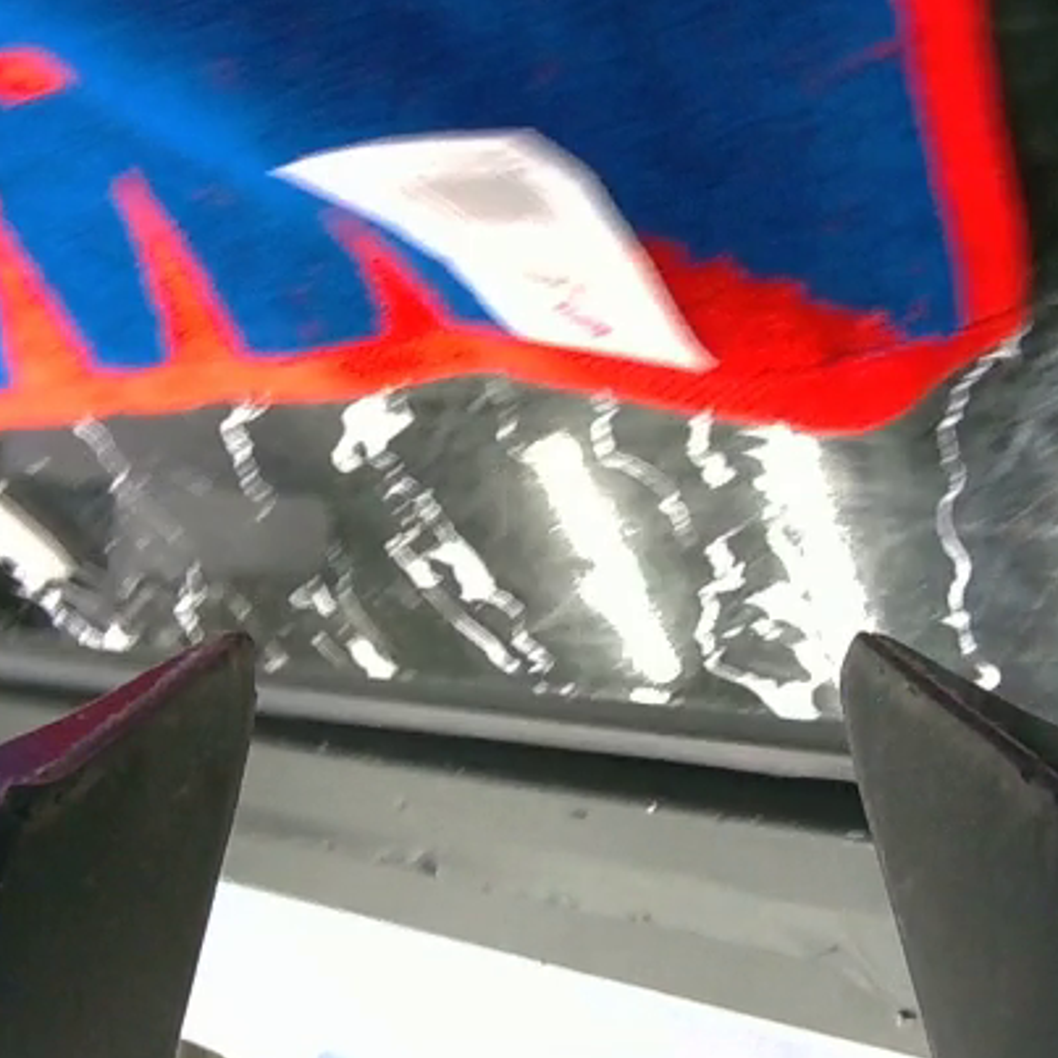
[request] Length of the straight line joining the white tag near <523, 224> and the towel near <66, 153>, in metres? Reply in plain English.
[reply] Close to 0.079 m.
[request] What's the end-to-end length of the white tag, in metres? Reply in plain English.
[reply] 0.053 m, roughly.
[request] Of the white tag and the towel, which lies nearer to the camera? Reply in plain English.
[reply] The white tag.
